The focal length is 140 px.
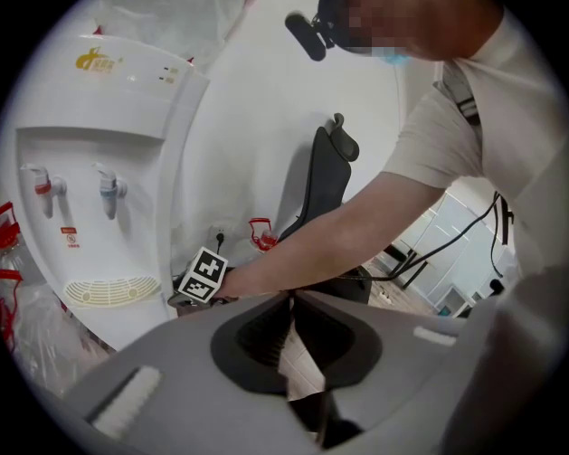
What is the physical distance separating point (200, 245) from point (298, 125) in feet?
2.342

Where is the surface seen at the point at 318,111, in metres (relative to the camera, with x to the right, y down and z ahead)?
(0.164, -0.562, 0.530)

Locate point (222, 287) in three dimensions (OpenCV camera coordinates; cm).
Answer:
(-13.7, 13.1, 27.1)

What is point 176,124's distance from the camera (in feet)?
0.391

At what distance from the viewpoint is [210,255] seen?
0.264 meters

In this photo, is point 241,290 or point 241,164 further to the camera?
point 241,164

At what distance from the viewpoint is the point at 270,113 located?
424 mm

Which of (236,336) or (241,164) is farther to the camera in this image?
(241,164)

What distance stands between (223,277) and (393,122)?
2.011m

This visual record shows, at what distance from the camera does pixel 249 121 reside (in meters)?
0.404

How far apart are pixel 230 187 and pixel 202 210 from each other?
0.476 feet

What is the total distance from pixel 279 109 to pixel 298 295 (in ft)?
2.006

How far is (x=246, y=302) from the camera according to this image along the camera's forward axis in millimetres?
86

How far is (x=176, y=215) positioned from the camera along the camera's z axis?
43.9 cm

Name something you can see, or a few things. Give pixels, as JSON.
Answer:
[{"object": "blue tap", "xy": [108, 185]}, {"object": "red tap", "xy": [42, 182]}]

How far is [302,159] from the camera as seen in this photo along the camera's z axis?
66.2 centimetres

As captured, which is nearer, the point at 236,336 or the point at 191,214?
the point at 236,336

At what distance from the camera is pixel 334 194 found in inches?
30.49
